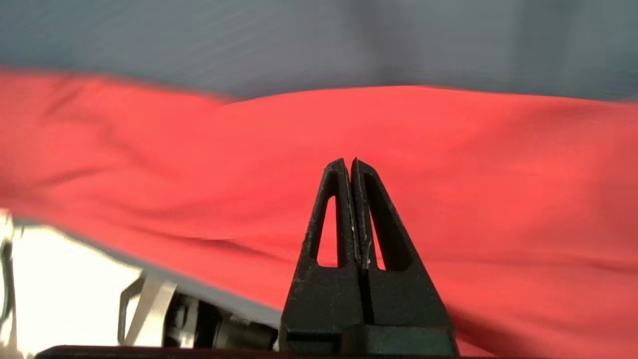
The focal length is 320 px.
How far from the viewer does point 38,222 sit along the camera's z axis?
10.43 inches

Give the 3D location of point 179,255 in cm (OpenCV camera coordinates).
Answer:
(-10.2, 5.3, 23.0)

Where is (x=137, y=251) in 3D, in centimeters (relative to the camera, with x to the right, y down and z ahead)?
(-13.7, 5.2, 23.8)

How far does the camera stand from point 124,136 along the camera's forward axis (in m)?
0.225

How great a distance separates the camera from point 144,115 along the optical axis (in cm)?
22.8

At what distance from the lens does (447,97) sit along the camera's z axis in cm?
18.0

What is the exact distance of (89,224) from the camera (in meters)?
0.245

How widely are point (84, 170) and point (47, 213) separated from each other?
2.38 inches

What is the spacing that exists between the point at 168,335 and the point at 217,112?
69.7cm

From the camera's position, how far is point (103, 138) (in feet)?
0.768

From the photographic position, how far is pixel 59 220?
0.253 meters

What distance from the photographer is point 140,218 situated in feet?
0.767

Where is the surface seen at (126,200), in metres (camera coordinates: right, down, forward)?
(-0.142, 0.014, 0.233)

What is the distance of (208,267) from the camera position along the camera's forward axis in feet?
0.744
